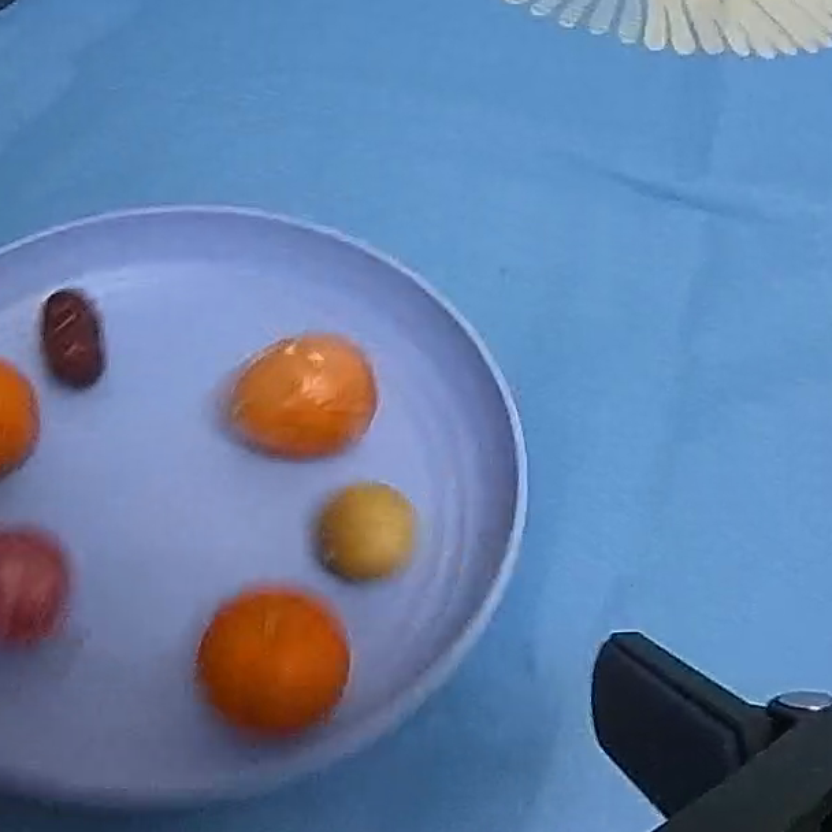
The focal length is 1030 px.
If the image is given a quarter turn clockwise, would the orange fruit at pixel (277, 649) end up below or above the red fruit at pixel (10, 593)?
below
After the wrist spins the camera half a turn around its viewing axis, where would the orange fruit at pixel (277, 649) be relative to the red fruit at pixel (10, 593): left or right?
left
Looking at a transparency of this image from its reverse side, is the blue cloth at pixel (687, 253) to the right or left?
left
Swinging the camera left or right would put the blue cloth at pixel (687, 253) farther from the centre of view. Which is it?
left
